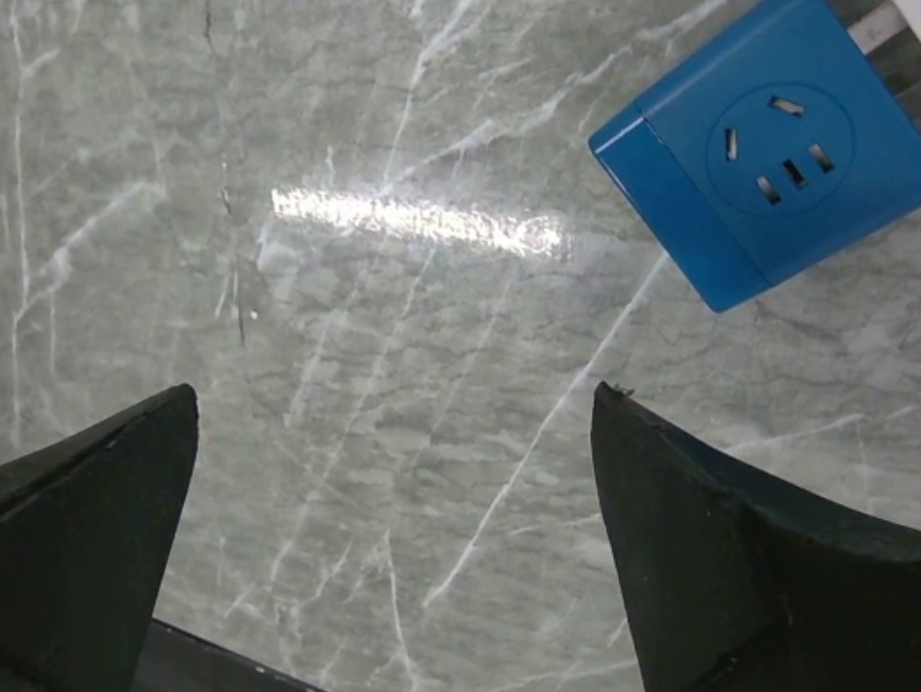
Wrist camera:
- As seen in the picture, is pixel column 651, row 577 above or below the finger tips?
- Pixel column 651, row 577 appears below the finger tips in the picture.
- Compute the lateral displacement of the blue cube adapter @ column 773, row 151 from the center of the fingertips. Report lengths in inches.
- Something like 3.5 in right.
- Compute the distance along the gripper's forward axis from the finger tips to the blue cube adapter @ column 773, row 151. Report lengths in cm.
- Around 5.2 cm forward.
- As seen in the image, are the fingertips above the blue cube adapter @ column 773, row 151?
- No.
